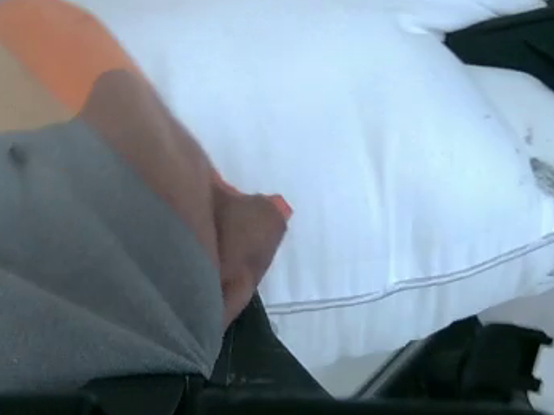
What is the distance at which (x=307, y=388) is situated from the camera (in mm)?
83

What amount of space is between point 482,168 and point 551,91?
69mm

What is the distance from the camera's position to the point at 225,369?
0.089 meters

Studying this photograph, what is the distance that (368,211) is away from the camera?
22.2 cm

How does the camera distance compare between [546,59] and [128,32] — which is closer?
[128,32]

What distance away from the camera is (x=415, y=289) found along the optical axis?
0.765 ft

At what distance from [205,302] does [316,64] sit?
0.133 metres

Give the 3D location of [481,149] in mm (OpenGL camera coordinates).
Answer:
(76, 22, -238)

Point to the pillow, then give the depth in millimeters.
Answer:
[374, 107], 232 millimeters

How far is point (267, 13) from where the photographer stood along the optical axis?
23.5 centimetres

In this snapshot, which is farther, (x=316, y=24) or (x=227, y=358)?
(x=316, y=24)

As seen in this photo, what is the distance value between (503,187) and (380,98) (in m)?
0.057

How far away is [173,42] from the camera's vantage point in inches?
8.36

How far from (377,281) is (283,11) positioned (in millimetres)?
106

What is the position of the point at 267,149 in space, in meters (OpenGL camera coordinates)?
(-0.003, 0.019, -0.211)

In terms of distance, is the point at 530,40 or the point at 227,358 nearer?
the point at 227,358

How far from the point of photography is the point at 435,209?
9.06 inches

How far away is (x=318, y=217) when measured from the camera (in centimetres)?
21.5
